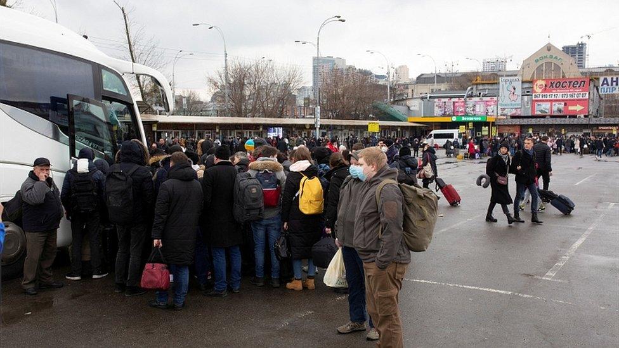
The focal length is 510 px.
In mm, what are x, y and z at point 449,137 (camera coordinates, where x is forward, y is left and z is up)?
(53750, -14857, 3908)

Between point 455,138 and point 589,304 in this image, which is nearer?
point 589,304

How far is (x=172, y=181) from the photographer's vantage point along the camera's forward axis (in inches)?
228

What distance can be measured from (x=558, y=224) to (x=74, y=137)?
992 centimetres

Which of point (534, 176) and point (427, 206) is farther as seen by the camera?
point (534, 176)

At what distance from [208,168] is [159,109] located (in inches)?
202

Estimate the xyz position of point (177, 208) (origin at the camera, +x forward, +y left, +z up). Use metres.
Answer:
(5.76, 1.50, -0.40)

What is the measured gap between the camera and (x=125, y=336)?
512 centimetres

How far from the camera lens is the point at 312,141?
34.0m

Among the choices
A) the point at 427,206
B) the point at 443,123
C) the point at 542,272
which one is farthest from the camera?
the point at 443,123

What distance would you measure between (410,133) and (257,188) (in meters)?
64.1

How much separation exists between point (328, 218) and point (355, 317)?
1223mm

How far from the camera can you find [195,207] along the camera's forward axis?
230 inches

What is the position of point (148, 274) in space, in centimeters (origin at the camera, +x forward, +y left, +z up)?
(570, 182, -114)

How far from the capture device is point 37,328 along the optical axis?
5367mm

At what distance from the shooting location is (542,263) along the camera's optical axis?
7934 millimetres

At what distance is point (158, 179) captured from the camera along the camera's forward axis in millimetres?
6656

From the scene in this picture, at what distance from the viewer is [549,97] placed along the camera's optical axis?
6097 centimetres

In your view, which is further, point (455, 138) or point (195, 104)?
point (195, 104)

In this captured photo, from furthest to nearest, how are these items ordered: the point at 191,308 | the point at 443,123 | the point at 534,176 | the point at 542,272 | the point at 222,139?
the point at 443,123 > the point at 222,139 > the point at 534,176 > the point at 542,272 > the point at 191,308

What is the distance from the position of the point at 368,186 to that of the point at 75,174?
176 inches

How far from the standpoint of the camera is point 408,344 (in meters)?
4.93

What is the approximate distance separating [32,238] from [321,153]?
13.1 ft
